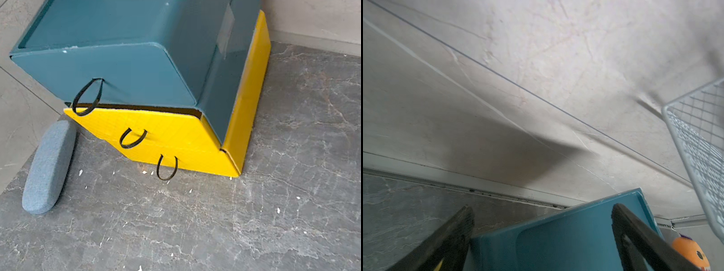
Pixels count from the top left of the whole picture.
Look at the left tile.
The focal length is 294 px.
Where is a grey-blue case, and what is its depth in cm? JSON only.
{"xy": [49, 167], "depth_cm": 48.1}
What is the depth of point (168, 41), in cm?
21.8
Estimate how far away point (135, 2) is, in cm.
24.5
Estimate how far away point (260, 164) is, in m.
0.377
